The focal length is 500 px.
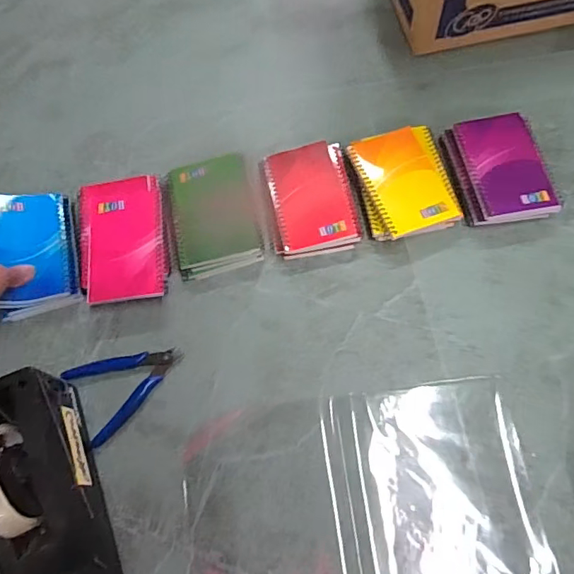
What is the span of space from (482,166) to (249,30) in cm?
39.9

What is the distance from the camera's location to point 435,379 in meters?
0.504

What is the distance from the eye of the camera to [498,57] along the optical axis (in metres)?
0.678

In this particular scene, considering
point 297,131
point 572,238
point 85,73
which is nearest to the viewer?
point 572,238

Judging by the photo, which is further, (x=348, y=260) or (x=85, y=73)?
(x=85, y=73)

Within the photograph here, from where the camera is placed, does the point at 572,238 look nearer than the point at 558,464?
No

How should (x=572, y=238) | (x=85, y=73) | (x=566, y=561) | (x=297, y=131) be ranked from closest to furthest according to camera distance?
(x=566, y=561) → (x=572, y=238) → (x=297, y=131) → (x=85, y=73)

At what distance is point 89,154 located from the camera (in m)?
0.646

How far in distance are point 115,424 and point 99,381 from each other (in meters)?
0.049

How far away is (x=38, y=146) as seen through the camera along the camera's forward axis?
66.0cm

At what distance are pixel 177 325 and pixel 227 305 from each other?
0.058 meters

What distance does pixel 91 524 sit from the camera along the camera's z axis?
0.428 metres

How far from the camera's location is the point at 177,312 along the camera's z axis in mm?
550

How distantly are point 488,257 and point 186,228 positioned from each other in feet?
1.109

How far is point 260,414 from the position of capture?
502 millimetres

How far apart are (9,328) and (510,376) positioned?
542 millimetres

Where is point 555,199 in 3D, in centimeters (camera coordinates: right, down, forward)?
(29.5, -9.6, 54.8)

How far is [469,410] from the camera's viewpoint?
19.13 inches

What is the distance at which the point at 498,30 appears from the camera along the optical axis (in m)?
0.657

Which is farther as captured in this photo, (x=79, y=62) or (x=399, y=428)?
(x=79, y=62)

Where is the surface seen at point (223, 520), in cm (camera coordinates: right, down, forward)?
(-6.0, 22.2, 47.3)

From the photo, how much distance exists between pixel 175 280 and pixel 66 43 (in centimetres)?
44.3

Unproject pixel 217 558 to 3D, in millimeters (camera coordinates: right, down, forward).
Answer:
(-64, 251, 461)
